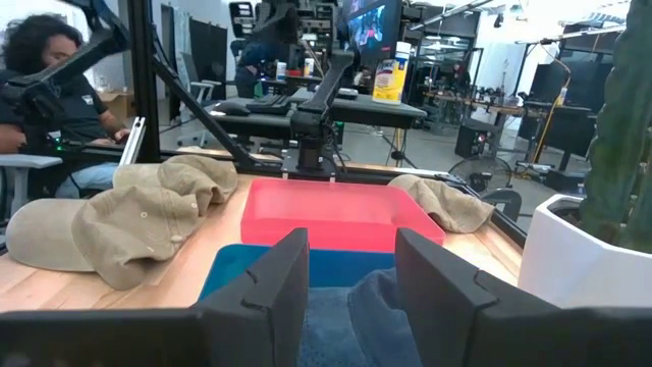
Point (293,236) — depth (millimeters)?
Point (293,236) sits about 95 mm away.
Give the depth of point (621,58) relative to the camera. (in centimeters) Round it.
Roughly 30 cm.
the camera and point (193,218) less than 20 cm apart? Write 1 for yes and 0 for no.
0
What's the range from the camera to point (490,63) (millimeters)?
The depth is 4417 mm.
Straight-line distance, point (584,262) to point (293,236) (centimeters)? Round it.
Around 31 cm, point to point.
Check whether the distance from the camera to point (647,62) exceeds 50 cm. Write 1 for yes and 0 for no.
0
